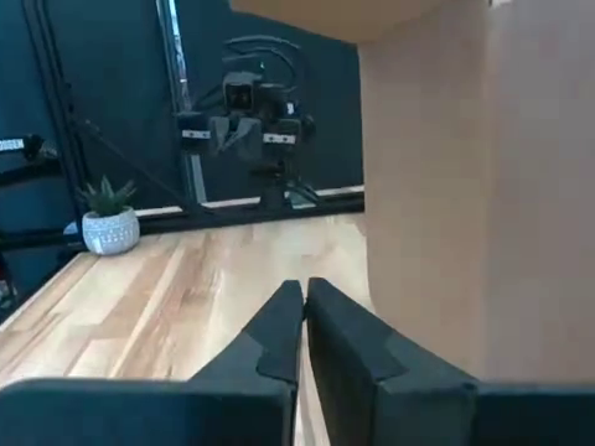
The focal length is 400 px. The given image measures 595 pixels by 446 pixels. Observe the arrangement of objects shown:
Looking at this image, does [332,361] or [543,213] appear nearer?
[332,361]

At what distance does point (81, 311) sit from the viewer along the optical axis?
0.48 meters

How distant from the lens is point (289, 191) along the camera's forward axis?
2.517 ft

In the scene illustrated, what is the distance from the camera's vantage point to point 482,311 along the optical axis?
0.609 feet

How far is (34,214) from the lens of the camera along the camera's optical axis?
770 mm

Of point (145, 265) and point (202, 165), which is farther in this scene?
point (202, 165)

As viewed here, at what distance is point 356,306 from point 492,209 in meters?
0.11

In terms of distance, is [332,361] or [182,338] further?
[182,338]

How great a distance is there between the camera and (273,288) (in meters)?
0.50

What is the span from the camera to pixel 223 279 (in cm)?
53.8

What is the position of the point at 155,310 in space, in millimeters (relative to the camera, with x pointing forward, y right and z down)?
(475, -174, 107)

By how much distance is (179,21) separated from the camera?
0.74 metres

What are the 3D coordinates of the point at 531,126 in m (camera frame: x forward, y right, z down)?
(0.162, 0.090, -0.037)

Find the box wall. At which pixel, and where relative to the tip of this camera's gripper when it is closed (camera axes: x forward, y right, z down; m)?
(510,186), offset (0.060, 0.085, -0.034)

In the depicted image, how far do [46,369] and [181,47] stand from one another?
0.61 metres

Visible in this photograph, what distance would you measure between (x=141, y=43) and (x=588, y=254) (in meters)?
0.78

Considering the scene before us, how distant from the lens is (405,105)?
0.25 metres

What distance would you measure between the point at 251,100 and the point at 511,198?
46.3cm
